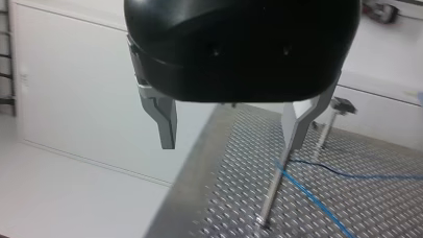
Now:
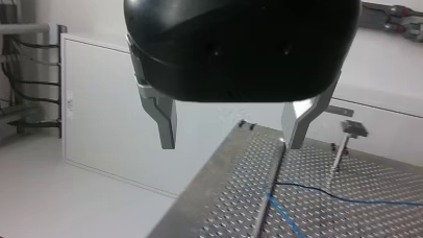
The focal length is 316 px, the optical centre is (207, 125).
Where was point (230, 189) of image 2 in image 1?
[227, 168]
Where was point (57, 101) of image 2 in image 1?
[9, 75]
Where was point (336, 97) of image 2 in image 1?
hidden
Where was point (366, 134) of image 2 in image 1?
[354, 110]
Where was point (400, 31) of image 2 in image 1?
[366, 12]
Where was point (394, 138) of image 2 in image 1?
[360, 116]
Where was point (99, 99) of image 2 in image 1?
[58, 74]
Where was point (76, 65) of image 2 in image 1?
[31, 35]
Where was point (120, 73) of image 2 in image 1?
[82, 45]
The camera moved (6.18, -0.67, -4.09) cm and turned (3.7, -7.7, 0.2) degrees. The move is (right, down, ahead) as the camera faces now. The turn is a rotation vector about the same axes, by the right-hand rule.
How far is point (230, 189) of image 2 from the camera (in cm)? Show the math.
In image 1: (227, 168)
Lens distortion: small
Corrected for the turn = (227, 168) rotated by (-3.7, 7.7, -0.2) degrees = (271, 190)
Parallax in x = 271 - 230 = 41 px
Pixels from centre = 271 - 207 = 64 px
Depth = (focal length · move right - pixels from centre · move ahead) / parallax = (316 · 6.18 - 64 · (-4.09)) / 41 = (1952.88 - (-261.76)) / 41 = 2214.64 / 41 = 54.0 cm
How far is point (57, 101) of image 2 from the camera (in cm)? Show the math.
In image 1: (9, 75)
Lens distortion: small
Corrected for the turn = (9, 75) rotated by (-3.7, 7.7, -0.2) degrees = (65, 99)
Parallax in x = 65 - 57 = 8 px, too small to triangulate
Depth ≈ 191.3 cm
